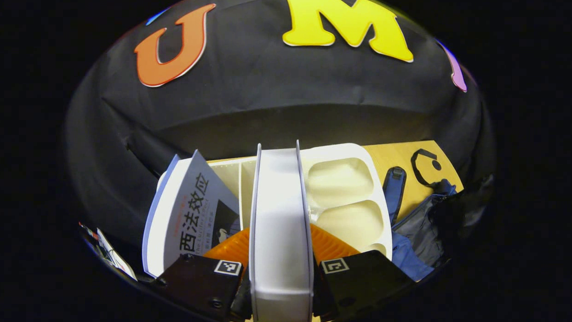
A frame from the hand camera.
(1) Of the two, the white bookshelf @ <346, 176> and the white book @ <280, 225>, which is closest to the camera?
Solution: The white book
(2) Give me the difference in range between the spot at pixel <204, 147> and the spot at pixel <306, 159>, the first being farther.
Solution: About 22.6 centimeters
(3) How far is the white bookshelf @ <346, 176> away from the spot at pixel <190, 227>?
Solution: About 18.0 centimeters
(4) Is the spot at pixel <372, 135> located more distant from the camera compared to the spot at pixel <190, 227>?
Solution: Yes
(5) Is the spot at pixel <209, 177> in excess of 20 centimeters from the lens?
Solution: No
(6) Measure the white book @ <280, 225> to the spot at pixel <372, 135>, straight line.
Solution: About 41.7 centimeters
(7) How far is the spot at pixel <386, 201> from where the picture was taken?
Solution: About 27.1 centimeters
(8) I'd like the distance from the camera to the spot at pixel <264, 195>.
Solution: About 11.6 centimeters
